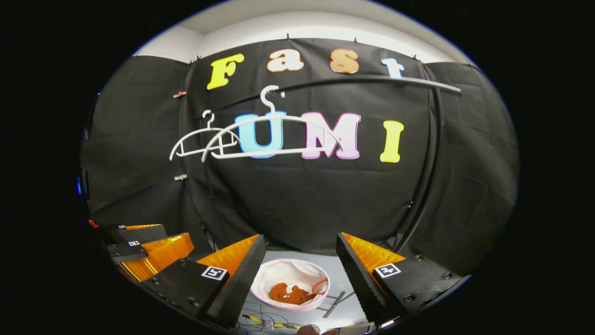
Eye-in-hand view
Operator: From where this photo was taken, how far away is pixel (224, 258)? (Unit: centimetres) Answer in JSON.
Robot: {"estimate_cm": 8.8}
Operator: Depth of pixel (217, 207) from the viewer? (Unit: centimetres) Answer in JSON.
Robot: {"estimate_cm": 105.7}
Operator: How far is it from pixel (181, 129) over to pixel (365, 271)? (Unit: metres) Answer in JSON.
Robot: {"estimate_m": 1.259}
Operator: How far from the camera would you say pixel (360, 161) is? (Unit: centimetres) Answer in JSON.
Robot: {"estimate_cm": 87.5}
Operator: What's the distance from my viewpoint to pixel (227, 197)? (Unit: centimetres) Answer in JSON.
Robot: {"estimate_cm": 105.6}
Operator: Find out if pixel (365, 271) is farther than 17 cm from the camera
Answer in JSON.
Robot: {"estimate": false}
